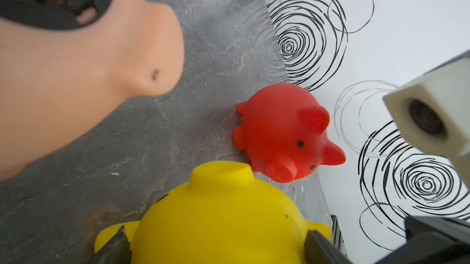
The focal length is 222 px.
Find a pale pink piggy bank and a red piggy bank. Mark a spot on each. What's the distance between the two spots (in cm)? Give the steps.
Pale pink piggy bank: pixel (20, 91), depth ≈ 3.9 cm
Red piggy bank: pixel (281, 132), depth ≈ 23.6 cm
Difference in the image plane ≈ 10.7 cm
Depth difference = 23.6 − 3.9 = 19.7 cm
Straight-line distance = √(difference in the image plane² + depth difference²) = √(10.7² + 19.7²) = 22.4 cm
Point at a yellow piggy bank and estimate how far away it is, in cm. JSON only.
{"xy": [223, 196], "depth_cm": 9.5}
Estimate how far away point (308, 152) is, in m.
0.235
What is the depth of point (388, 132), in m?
0.599
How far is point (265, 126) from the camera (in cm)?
24.7
